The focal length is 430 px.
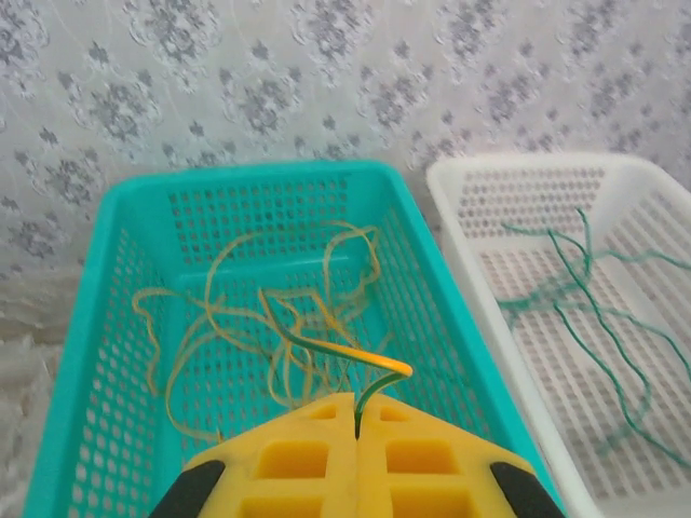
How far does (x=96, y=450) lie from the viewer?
0.245 meters

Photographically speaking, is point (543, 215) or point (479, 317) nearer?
point (479, 317)

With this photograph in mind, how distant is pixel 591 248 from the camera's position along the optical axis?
0.499 metres

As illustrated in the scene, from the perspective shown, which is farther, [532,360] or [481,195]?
[481,195]

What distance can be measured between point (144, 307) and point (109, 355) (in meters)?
0.074

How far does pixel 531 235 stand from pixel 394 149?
199mm

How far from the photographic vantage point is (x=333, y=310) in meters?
0.409

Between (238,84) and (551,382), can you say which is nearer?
(238,84)

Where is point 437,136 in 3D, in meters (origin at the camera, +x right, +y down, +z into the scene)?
(0.087, -0.123, 0.421)

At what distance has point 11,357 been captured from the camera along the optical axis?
0.362 meters

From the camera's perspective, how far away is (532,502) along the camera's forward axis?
5.4 centimetres

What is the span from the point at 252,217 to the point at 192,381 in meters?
0.159

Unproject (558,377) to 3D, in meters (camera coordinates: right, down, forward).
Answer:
(0.188, 0.106, 0.381)

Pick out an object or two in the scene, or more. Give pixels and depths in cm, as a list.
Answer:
- teal basket (249, 173): 39.2 cm

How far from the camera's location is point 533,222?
0.486 metres

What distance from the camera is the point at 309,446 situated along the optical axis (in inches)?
2.80

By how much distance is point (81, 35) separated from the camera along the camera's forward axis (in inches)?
11.58

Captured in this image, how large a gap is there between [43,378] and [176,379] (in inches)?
4.42
